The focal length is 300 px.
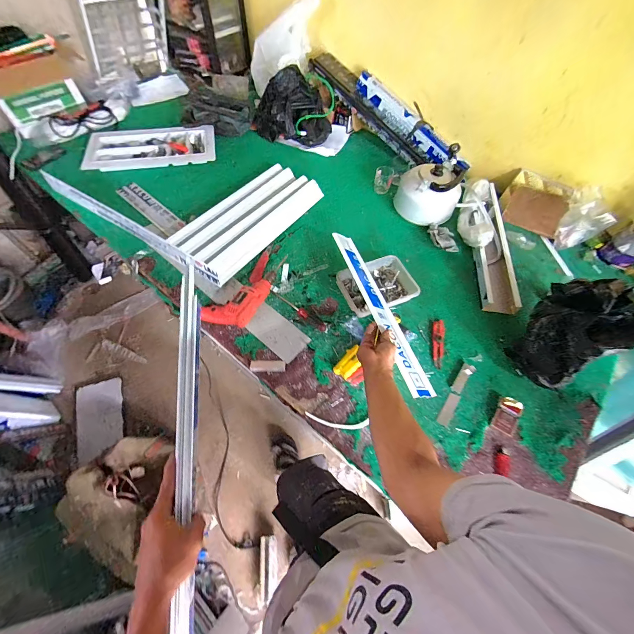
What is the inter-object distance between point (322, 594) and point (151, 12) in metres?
2.240

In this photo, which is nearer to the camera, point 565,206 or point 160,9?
point 565,206

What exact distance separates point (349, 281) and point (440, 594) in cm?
79.5

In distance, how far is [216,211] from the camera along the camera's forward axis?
1046mm

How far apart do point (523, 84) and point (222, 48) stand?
133.3cm

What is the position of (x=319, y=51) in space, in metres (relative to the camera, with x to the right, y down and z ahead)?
(0.010, -1.108, 1.259)

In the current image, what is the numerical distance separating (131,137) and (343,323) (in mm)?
1193

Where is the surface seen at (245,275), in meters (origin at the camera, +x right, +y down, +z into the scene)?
(-0.236, -0.136, 0.990)

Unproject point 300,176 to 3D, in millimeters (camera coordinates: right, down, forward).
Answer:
(-67, -566, 1215)

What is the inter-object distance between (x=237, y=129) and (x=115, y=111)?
0.555 metres

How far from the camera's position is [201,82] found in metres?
1.498

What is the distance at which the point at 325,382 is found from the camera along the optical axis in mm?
815

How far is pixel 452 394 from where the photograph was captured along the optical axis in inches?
32.05

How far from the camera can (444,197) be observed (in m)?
1.022

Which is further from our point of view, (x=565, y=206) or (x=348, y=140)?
(x=348, y=140)

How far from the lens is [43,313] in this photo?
60.82 inches

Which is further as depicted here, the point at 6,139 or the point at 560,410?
the point at 6,139

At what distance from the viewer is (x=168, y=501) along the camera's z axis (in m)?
0.418

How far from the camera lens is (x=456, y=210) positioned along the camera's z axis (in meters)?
1.145

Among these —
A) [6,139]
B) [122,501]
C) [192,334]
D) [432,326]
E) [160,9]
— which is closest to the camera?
[192,334]

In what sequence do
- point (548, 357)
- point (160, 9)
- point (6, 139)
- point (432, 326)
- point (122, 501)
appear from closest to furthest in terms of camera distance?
point (548, 357)
point (432, 326)
point (122, 501)
point (6, 139)
point (160, 9)

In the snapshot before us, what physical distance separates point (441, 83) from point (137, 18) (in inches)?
58.33

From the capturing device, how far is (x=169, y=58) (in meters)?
1.592
